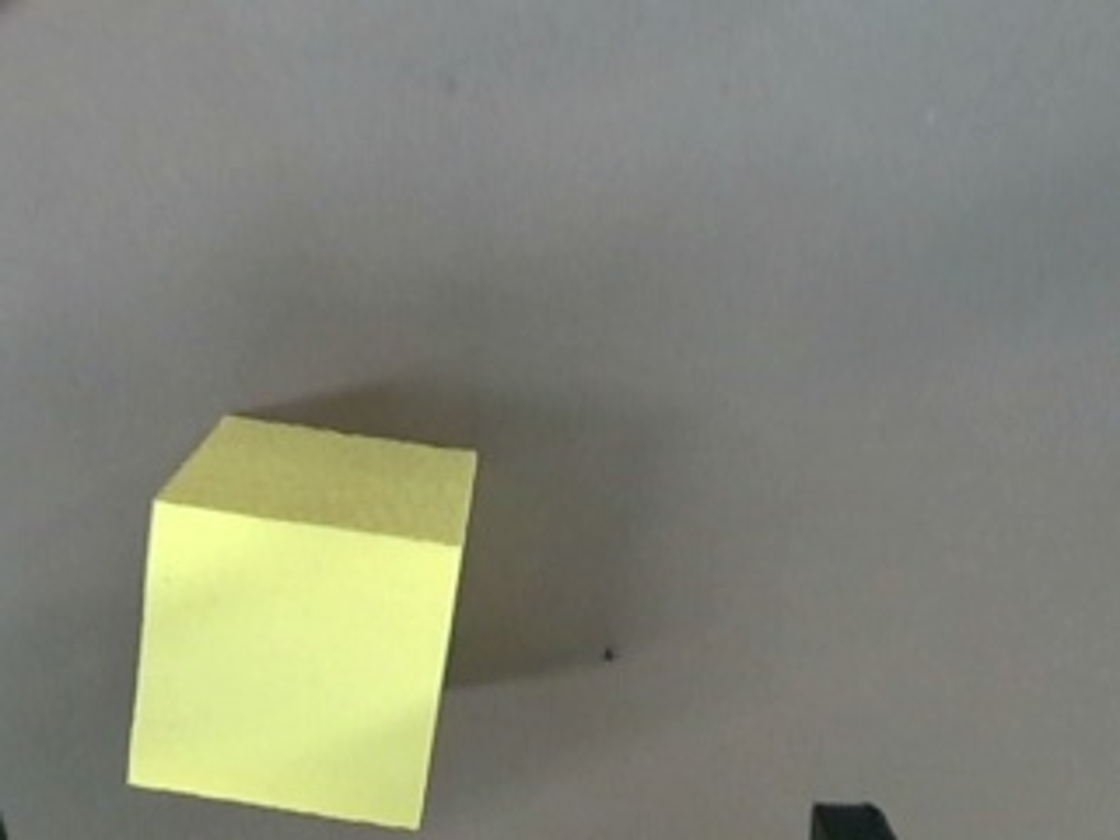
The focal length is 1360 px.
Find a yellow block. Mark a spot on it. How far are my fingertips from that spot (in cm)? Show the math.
Where the fingertips would meet: at (412, 834), depth ≈ 16.4 cm
Yellow block: at (299, 614), depth ≈ 26.2 cm
Forward = object depth - fingertip depth = 26.2 - 16.4 = 9.8 cm
Right of the fingertips ≈ -2.8 cm
Down from the fingertips ≈ -0.7 cm
Distance = √(forward² + right² + down²) = √(9.8² + (-2.8)² + (-0.7)²) = 10.2 cm
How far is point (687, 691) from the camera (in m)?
0.326
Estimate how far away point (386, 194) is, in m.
0.302
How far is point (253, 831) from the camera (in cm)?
33.9
